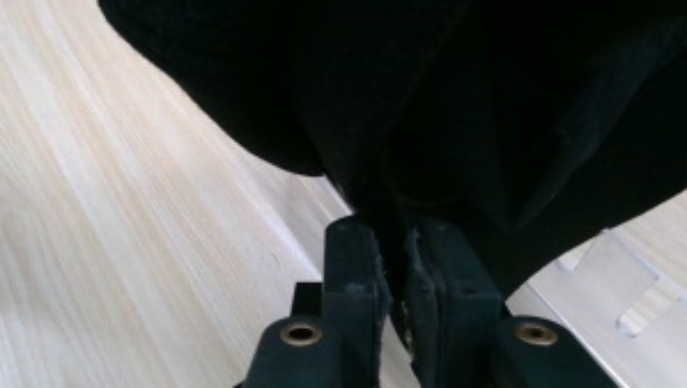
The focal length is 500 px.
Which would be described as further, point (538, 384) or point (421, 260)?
point (421, 260)

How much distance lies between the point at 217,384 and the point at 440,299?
17.8 centimetres

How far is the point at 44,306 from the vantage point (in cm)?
24.0

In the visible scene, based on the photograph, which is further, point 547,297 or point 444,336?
point 547,297

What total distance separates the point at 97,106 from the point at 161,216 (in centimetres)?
9.9

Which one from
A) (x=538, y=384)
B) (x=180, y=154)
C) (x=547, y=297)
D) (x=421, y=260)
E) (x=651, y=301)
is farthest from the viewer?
(x=180, y=154)

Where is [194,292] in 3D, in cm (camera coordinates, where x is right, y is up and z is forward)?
(-7.6, -5.1, 25.2)

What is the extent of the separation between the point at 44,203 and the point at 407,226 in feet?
0.804

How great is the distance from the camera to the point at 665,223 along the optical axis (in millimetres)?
307

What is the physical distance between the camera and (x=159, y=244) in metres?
0.267

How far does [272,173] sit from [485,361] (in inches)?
9.36

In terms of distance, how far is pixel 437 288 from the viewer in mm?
82

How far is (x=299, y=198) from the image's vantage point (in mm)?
293

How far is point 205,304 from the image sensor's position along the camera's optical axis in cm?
24.9

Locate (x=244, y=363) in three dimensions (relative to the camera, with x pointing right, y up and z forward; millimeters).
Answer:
(-47, -81, 233)

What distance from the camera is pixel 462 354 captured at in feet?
0.259

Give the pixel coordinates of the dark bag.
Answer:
[502,76]

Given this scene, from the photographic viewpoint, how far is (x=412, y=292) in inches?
3.62
